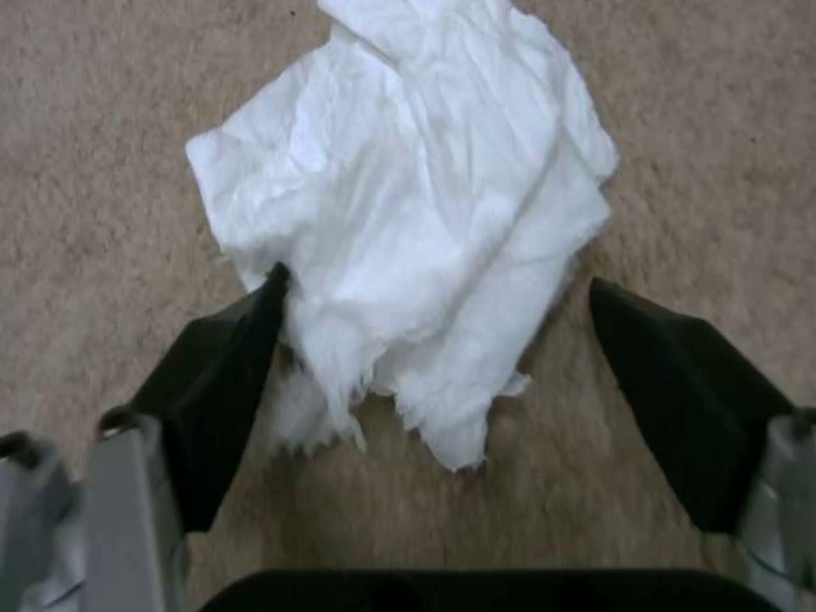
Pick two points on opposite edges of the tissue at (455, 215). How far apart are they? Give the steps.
Real size ≈ 12.1 cm
Edges: (240, 280), (615, 167)
Size in the image = √((615 − 240)² + (280 − 167)²) = 392 px
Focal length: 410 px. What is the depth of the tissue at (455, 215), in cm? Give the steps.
Distance = focal length × real size ÷ size in the image = 410 × 12.1 ÷ 392 = 12.7 cm
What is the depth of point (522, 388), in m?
0.122
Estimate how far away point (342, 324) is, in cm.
11.9
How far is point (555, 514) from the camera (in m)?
0.120
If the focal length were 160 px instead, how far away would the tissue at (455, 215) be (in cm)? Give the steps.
Distance = focal length × real size ÷ size in the image = 160 × 12.1 ÷ 392 = 4.9 cm
